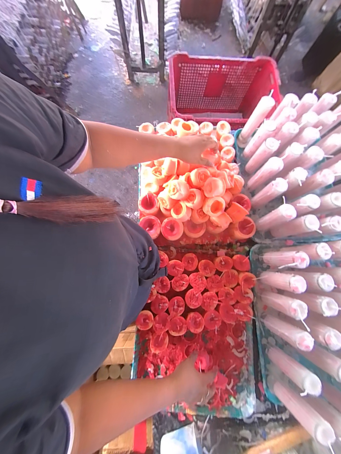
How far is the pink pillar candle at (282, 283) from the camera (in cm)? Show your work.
Opposite edges: (260, 274), (306, 286)
Physical size ~ 13.1 cm
Size in pixels = sqrt((306 - 260)**2 + (286 - 274)**2) = 48 px
Focal length ~ 170 px
Depth = focal length * physical size / size in pixels = 170 * 13.1 / 48 = 46.4 cm
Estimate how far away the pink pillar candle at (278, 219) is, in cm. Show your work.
Opposite edges: (256, 228), (295, 208)
Physical size ~ 12.7 cm
Size in pixels = sqrt((295 - 256)**2 + (228 - 208)**2) = 44 px
Depth = focal length * physical size / size in pixels = 170 * 12.7 / 44 = 49.1 cm
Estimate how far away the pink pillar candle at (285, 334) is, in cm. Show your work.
Opposite edges: (262, 320), (314, 344)
Physical size ~ 14.7 cm
Size in pixels = sqrt((314 - 262)**2 + (344 - 320)**2) = 57 px
Depth = focal length * physical size / size in pixels = 170 * 14.7 / 57 = 43.8 cm
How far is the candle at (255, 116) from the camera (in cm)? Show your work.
Opposite edges: (271, 96), (237, 144)
Physical size ~ 20.7 cm
Size in pixels = sqrt((271 - 237)**2 + (144 - 96)**2) = 59 px
Depth = focal length * physical size / size in pixels = 170 * 20.7 / 59 = 59.6 cm
